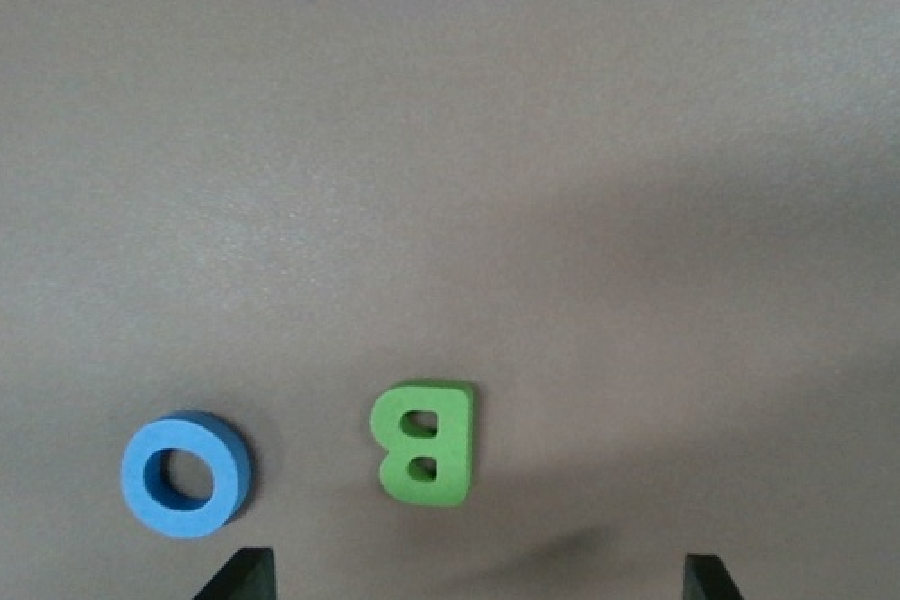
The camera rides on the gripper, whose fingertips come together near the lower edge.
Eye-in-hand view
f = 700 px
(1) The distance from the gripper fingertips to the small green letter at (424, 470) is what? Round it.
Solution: around 3cm
